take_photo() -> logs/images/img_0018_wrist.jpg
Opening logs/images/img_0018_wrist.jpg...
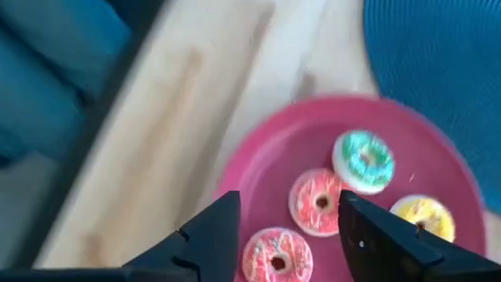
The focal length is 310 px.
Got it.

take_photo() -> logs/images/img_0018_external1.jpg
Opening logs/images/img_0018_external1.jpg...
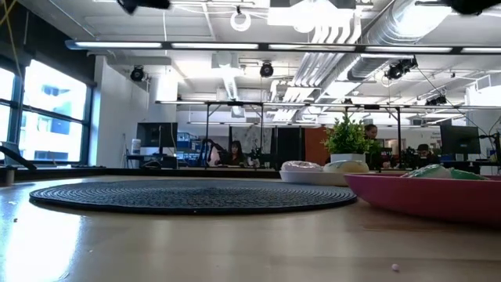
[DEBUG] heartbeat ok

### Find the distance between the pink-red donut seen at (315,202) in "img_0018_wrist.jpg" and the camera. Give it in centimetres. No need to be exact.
21

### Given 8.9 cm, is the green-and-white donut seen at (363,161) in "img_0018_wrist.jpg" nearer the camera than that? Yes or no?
no

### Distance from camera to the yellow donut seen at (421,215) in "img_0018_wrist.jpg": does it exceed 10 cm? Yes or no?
yes

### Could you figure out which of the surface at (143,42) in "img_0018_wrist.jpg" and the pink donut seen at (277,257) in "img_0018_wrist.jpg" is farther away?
surface at (143,42) in "img_0018_wrist.jpg"

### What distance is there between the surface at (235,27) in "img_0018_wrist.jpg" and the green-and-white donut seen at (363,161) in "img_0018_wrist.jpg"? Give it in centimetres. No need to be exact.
16

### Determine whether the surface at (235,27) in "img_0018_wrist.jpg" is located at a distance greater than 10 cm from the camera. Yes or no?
yes

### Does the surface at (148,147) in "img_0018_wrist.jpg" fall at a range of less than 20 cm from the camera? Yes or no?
no

